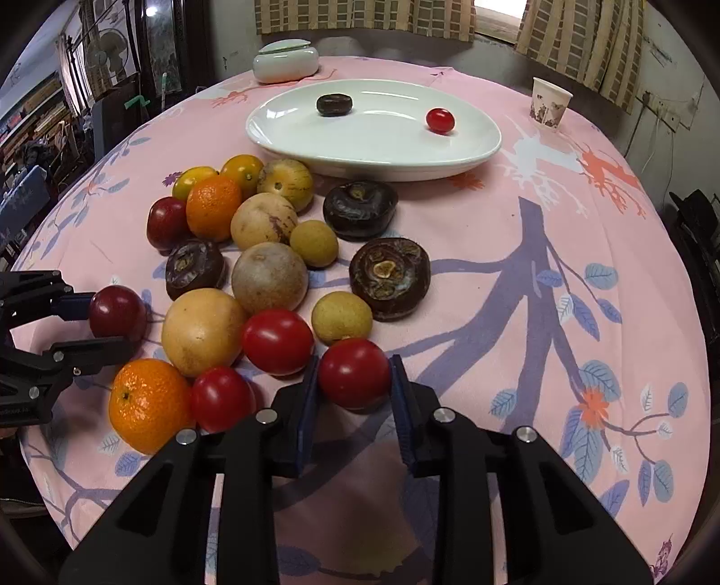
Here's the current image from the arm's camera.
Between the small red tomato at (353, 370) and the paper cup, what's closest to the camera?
the small red tomato

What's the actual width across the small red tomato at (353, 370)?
2.9 cm

